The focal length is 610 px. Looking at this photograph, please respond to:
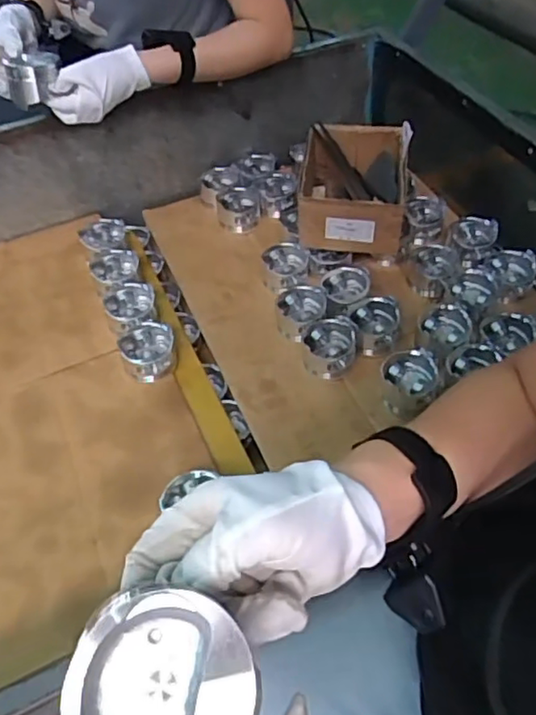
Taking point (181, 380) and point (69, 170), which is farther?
point (69, 170)

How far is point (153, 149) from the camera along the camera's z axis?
987mm

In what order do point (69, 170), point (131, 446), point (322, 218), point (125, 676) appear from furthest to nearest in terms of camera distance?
point (69, 170), point (322, 218), point (131, 446), point (125, 676)

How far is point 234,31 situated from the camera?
84.0cm

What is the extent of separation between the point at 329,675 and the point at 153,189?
820mm

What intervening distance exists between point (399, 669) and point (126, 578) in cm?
26.8

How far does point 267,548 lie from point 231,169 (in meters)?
0.886

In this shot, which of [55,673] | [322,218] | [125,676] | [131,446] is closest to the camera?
[125,676]

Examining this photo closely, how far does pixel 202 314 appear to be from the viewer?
89.9 cm

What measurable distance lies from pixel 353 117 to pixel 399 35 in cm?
16.3

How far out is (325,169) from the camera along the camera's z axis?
3.212 ft

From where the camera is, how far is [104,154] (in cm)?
97.6

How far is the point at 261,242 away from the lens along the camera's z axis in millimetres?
971

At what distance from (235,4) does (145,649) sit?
882mm

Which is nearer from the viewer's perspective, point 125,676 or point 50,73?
point 125,676

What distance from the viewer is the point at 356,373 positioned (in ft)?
2.692

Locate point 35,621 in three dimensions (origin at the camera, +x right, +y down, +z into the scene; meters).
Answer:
(-0.241, 0.271, 0.654)

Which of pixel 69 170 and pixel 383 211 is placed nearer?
pixel 383 211

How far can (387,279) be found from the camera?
0.939 m

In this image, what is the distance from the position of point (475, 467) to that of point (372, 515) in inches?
4.05

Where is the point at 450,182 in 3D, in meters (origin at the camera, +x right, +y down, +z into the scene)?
(0.534, -0.513, 1.726)

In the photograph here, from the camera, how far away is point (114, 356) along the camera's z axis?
844 mm

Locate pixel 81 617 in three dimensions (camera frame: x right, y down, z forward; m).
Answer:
(-0.194, 0.268, 0.656)
